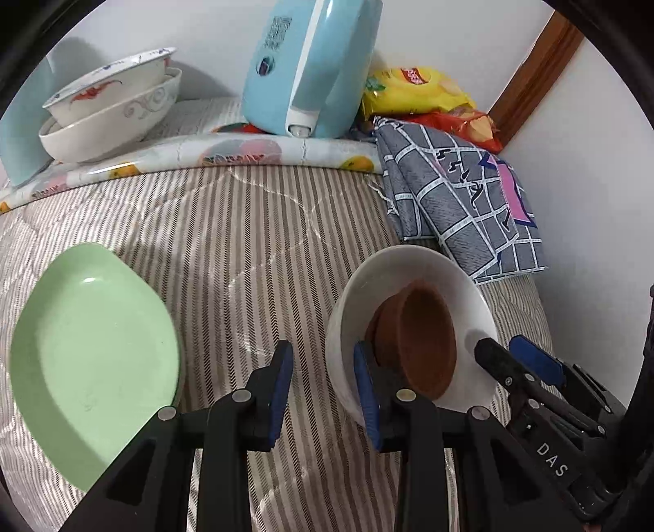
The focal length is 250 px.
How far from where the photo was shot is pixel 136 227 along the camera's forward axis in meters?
0.17

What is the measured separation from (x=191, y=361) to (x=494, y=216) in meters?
0.35

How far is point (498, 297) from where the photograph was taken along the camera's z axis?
0.812 feet

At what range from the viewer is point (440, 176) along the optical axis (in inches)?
7.58

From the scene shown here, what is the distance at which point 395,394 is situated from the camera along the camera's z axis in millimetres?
77

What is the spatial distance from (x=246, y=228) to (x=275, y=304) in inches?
2.68

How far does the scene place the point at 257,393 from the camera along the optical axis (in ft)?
0.26

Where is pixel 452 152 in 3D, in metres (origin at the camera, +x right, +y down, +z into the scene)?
(0.145, -0.148, 0.226)

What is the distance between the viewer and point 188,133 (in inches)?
8.89

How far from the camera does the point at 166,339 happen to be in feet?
0.34

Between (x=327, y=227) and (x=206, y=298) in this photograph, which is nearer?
(x=206, y=298)

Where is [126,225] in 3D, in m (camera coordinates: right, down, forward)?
(-0.169, -0.050, 0.162)

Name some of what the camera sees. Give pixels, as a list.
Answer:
- green plate [94,352]

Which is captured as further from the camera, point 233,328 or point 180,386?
point 233,328

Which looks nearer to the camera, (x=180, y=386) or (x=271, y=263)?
(x=180, y=386)

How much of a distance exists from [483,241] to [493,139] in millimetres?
192

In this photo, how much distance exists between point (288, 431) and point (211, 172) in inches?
9.01

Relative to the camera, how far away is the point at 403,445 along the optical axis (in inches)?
2.53
